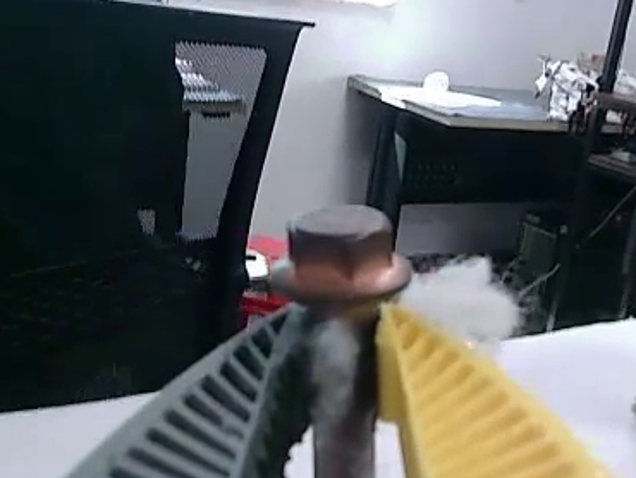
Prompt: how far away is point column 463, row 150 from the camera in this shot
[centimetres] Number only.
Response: 214.0

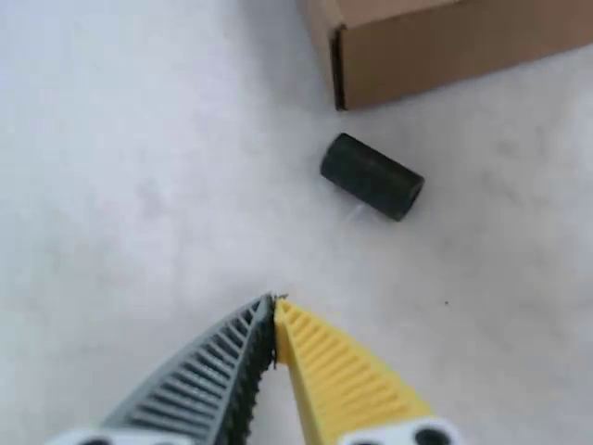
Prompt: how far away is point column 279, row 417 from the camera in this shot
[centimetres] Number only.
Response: 14.6

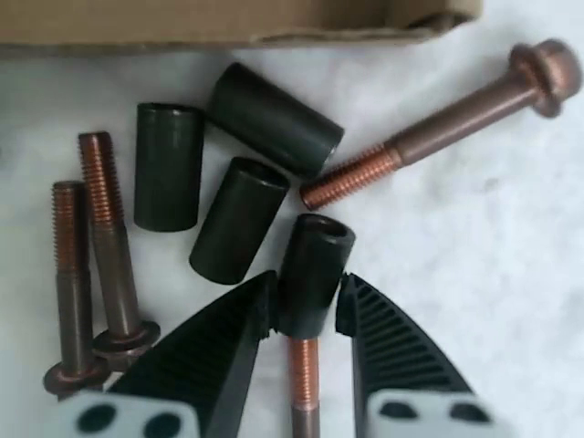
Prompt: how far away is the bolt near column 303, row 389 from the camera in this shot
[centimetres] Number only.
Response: 13.7

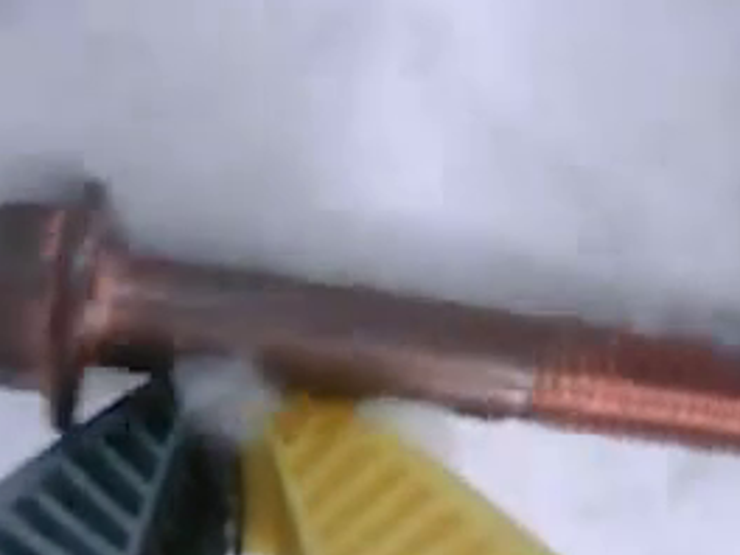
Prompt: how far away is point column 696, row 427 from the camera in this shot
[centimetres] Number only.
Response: 12.3

